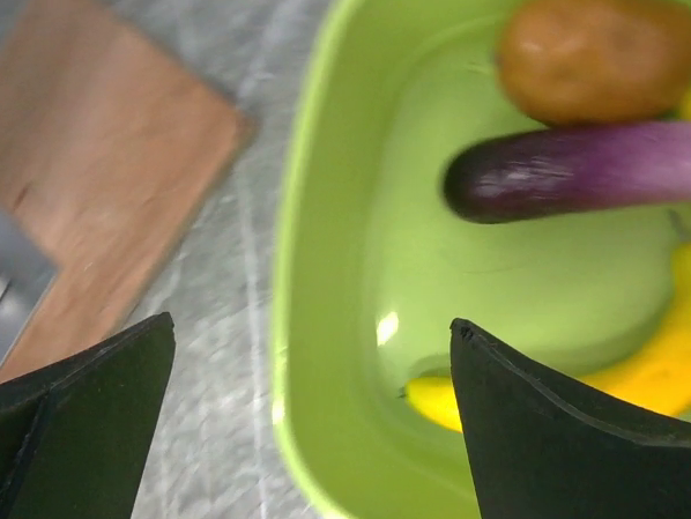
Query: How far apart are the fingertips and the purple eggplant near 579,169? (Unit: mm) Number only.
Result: 152
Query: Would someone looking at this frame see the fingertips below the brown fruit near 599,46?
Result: yes
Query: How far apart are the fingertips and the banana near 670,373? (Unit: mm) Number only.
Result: 177
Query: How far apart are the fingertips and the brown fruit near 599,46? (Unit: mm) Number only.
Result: 177
